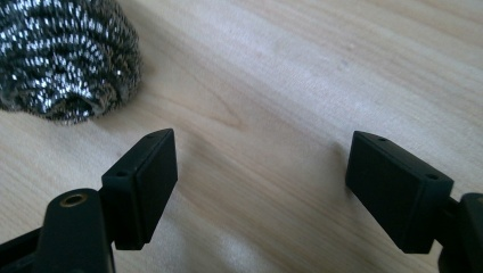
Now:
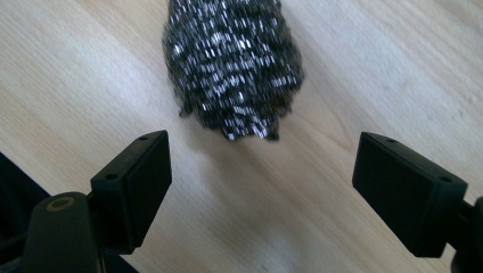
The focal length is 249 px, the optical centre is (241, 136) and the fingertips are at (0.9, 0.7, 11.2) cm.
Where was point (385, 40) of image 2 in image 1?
[243, 12]
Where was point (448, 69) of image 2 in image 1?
[315, 25]
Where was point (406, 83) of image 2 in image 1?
[278, 46]
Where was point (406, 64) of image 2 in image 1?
[271, 29]
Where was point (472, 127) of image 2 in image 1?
[361, 74]
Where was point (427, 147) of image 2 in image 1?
[324, 105]
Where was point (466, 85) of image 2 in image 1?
[339, 36]
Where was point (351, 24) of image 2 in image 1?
[206, 5]
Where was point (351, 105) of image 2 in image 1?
[228, 79]
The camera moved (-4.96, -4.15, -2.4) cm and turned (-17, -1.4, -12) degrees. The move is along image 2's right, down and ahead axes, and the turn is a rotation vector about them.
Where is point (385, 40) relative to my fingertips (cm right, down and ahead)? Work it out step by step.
Match in image 1: (243, 12)
Lens distortion: small
With the camera's turn undone = (243, 12) rotated by (17, 1.4, 12) degrees = (291, -95)
Shift in y = -95 − 40 = -135 px
Pixels from centre = -95 − 136 = -231 px
Depth = (focal length × move down − pixels from centre × move ahead) ÷ shift = (249 × (-4.15) − (-231) × (-2.4)) ÷ (-135) = (-1033.35 − 554.4) ÷ (-135) = -1587.75 ÷ (-135) = 11.8 cm
Right of the camera ≈ 7.0 cm
Down from the camera ≈ -4.6 cm
Offset = (right, down, depth) − fingertips = (7.0, -4.6, 11.8) − (0.9, 0.7, 11.2) = (6.1, -5.3, 0.6) cm
Would closing now pinch that exact spot? no
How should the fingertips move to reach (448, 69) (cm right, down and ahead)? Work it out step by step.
Match in image 1: (315, 25)
Lens distortion: small
With the camera's turn undone = (315, 25) rotated by (17, 1.4, 12) degrees = (372, -57)
Shift in y = -57 − 69 = -126 px
Pixels from centre = -57 − 136 = -193 px
Depth = (focal length × move down − pixels from centre × move ahead) ÷ shift = (249 × (-4.15) − (-193) × (-2.4)) ÷ (-126) = (-1033.35 − 463.2) ÷ (-126) = -1496.55 ÷ (-126) = 11.9 cm
Right of the camera = (x − centre x) × depth ÷ focal length = (448 − 241) × 11.9 ÷ 249 = 9.9 cm
Down from the camera = (y − centre y) × depth ÷ focal length = (69 − 136) × 11.9 ÷ 249 = -3.2 cm
Offset = (right, down, depth) − fingertips = (9.9, -3.2, 11.9) − (0.9, 0.7, 11.2) = (9.0, -3.9, 0.7) cm
Would closing now pinch that exact spot? no
